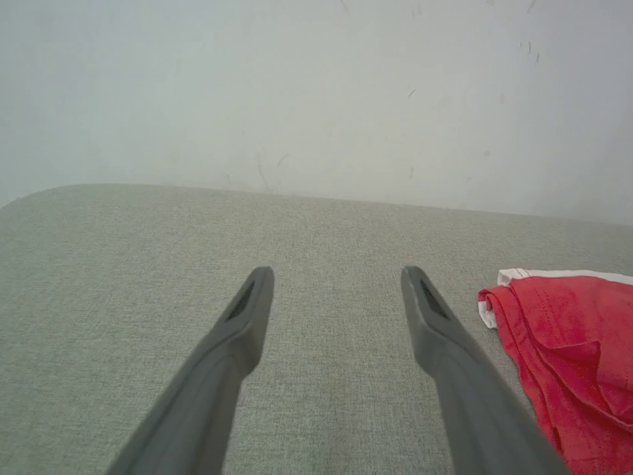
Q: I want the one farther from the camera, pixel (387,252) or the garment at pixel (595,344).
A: pixel (387,252)
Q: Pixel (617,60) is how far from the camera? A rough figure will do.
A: 46 cm
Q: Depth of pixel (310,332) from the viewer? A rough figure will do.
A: 22 cm
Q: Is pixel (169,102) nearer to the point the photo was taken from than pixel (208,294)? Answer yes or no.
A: no
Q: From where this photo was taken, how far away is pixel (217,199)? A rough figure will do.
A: 43 cm
